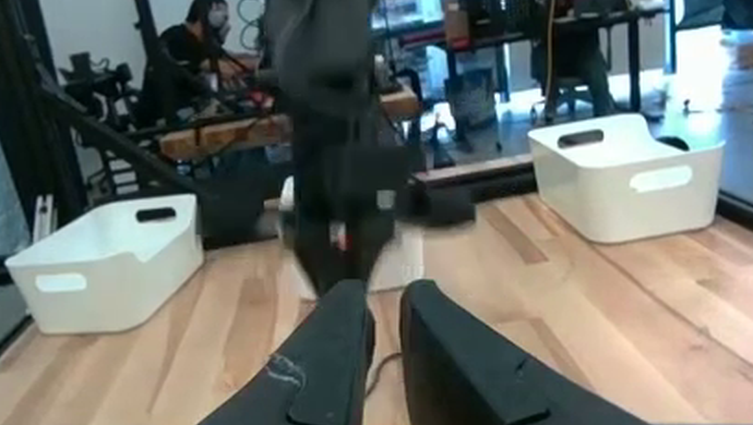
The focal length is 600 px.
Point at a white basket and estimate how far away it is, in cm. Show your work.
Position in the image: (106, 268)
Edge pixels: (32, 311), (194, 227)
Span in pixels = sqrt((194 - 32)**2 + (311 - 227)**2) = 182 px
Physical span ~ 18.7 cm
Depth = focal length * physical span / span in pixels = 600 * 18.7 / 182 = 61.6 cm
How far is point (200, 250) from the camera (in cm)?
72.3
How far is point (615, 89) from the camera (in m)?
3.808
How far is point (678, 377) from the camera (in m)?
0.378
